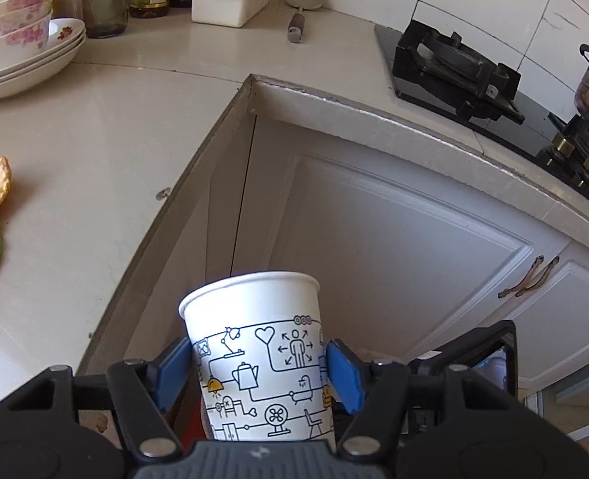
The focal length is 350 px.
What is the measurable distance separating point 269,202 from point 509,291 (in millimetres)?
510

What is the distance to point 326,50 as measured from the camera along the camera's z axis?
470 mm

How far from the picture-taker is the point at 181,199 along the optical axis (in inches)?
9.33

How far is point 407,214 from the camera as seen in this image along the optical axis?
20.97 inches

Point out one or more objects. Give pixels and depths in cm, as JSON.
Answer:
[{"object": "spatula", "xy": [301, 5], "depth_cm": 64.7}, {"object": "white paper cup", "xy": [257, 350], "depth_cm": 12.2}, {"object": "gas stove", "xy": [458, 71], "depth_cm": 52.4}]

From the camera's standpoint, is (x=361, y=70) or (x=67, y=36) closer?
(x=67, y=36)

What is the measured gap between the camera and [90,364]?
14.2 cm

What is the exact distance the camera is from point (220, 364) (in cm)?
12.3

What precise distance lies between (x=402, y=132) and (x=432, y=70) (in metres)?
0.218

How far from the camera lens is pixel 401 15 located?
2.305 ft

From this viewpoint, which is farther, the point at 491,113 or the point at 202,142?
the point at 491,113

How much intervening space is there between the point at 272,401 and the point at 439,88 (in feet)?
1.679

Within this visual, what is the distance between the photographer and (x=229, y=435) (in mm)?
116

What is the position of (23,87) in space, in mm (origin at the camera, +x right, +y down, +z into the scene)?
(-274, -167, 253)

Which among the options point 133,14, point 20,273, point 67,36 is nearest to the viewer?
point 20,273

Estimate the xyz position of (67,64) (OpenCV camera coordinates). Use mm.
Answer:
(-271, -225, 320)

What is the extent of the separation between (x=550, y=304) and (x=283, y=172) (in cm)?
66.6

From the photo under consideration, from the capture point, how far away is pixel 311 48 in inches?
18.34
